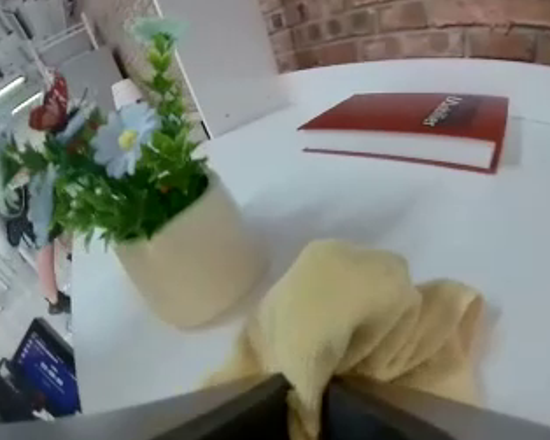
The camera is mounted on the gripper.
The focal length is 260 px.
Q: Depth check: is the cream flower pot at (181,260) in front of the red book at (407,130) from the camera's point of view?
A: yes
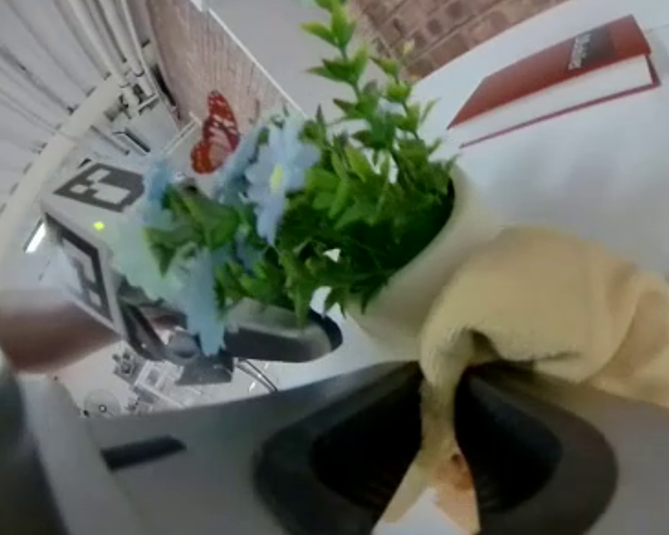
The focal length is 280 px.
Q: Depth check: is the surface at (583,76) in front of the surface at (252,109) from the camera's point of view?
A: yes
